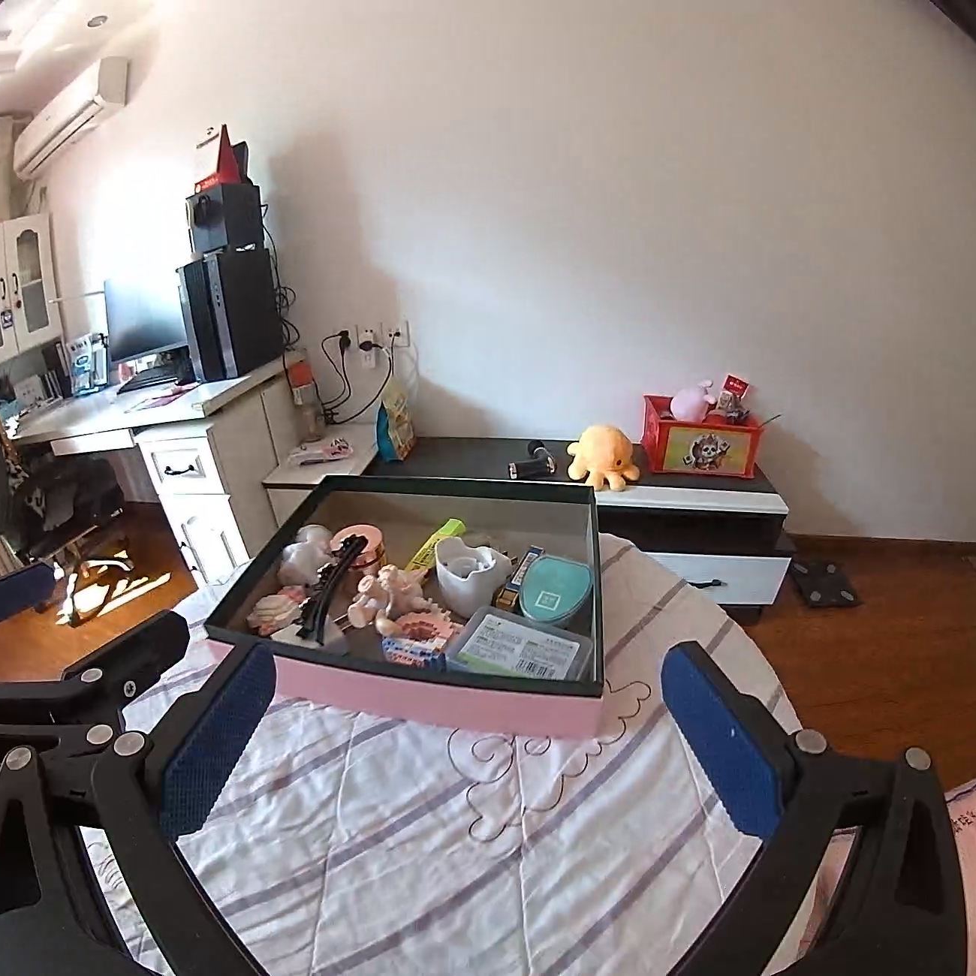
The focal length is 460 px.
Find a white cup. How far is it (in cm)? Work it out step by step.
Pixel: (469, 574)
Edges: (436, 569), (496, 589)
Span in the image = sqrt((496 - 436)^2 + (589 - 569)^2) = 63 px
Physical span ≈ 4.9 cm
Distance from the camera = focal length * physical span / span in the image = 460 * 4.9 / 63 = 35.8 cm
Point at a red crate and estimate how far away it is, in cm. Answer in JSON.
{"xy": [699, 440], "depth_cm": 116.1}
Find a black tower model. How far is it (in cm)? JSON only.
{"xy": [331, 592], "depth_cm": 34.2}
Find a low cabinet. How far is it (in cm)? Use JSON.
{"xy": [691, 503], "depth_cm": 109.6}
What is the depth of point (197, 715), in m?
0.077
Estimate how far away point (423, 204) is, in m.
1.144
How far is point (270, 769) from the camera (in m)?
0.255
